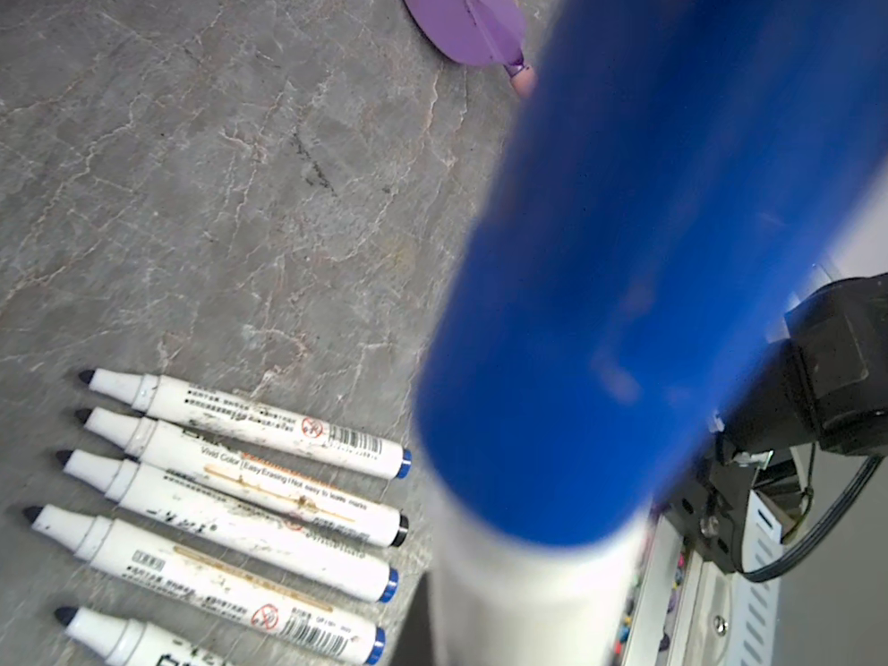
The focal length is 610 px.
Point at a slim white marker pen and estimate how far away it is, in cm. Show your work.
Pixel: (145, 488)
Opposite edges: (65, 458), (396, 586)
Size in the image = sqrt((396 - 65)^2 + (586 - 458)^2) = 355 px
Actual size: about 12.1 cm
Depth = focal length * actual size / size in the image = 610 * 12.1 / 355 = 20.8 cm
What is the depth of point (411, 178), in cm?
33.3
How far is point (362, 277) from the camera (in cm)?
29.0
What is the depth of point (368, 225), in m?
0.304
